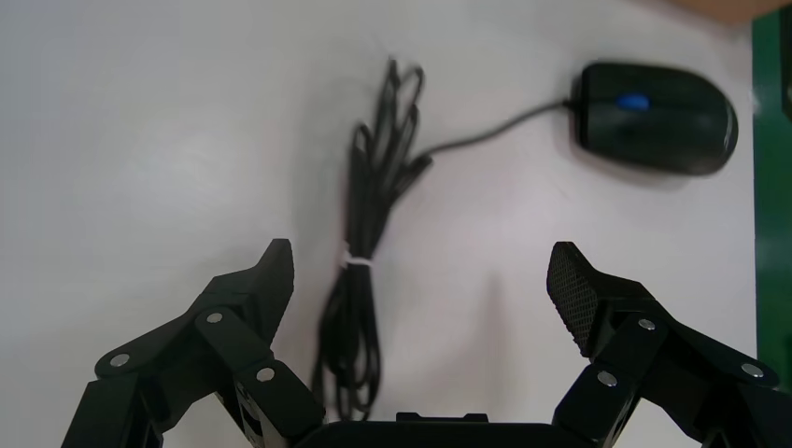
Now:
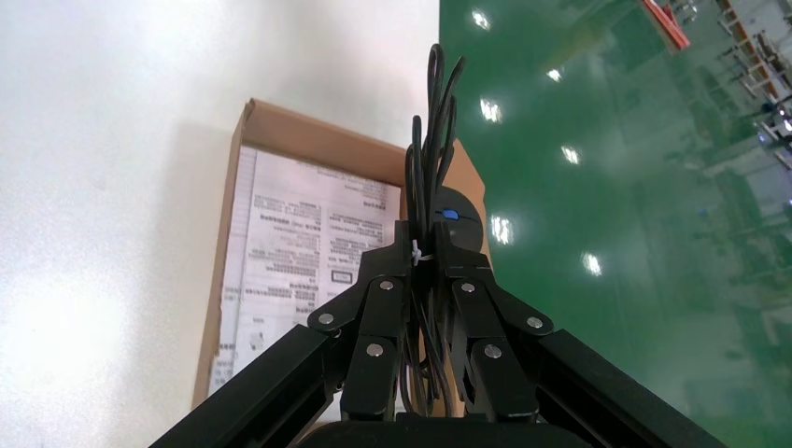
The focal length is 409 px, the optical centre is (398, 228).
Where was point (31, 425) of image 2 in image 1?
out of view
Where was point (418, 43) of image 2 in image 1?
out of view
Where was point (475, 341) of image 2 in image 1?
on the gripper
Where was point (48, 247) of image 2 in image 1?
out of view
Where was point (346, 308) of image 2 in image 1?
on the gripper
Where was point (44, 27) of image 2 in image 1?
out of view
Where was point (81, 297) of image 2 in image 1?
out of view
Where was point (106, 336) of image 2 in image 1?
out of view
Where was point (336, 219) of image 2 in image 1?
out of view
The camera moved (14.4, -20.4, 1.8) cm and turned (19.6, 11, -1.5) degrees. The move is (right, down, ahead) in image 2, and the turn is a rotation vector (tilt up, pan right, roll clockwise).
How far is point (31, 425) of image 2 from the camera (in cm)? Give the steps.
Same point in image 1: out of view, so can't triangulate
Estimated depth ≈ 21.5 cm
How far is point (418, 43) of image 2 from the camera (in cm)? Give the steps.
Same point in image 1: out of view, so can't triangulate
Estimated depth ≈ 50.1 cm
